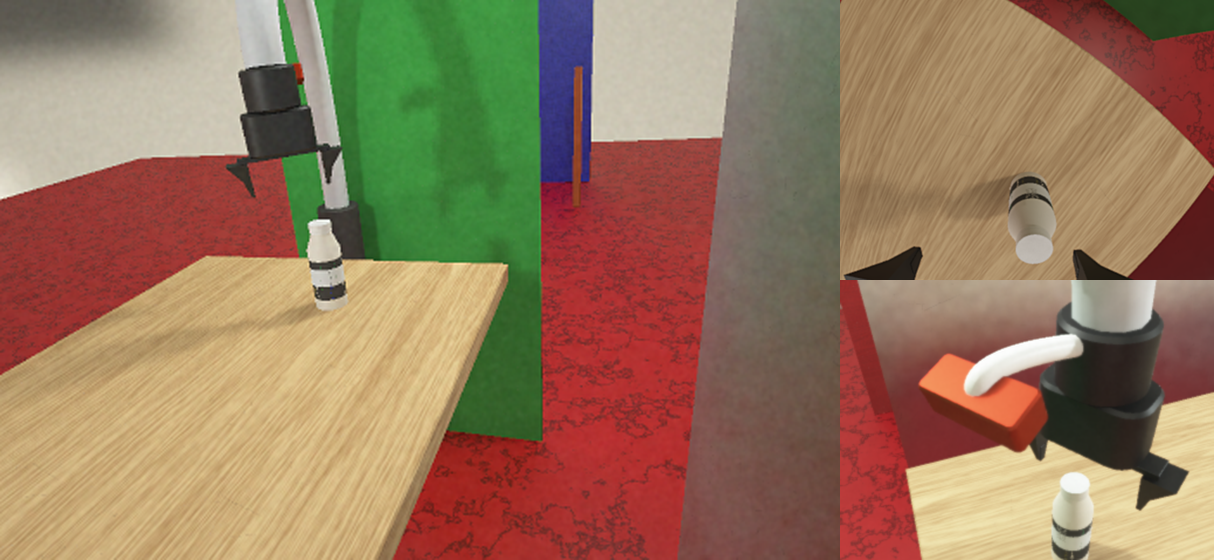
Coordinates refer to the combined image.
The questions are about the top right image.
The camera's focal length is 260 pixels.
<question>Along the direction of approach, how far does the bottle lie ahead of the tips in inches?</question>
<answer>2.6</answer>
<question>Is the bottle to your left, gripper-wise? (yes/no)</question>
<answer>No.</answer>
